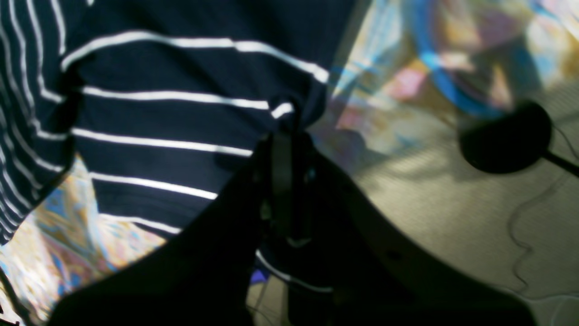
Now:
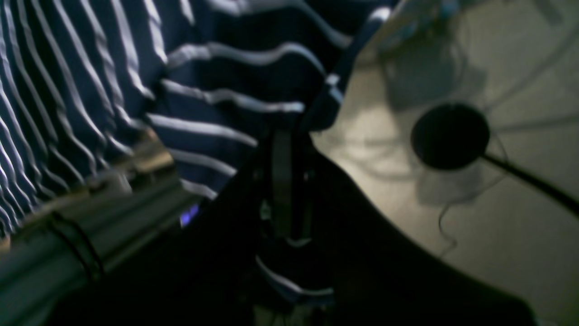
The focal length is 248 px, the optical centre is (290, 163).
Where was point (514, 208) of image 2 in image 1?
out of view
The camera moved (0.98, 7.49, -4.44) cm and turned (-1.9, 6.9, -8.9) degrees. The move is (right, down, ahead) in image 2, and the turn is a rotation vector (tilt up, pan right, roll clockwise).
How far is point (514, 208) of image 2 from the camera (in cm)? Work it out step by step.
In image 1: out of view, so can't triangulate
Estimated depth ≈ 17.4 cm
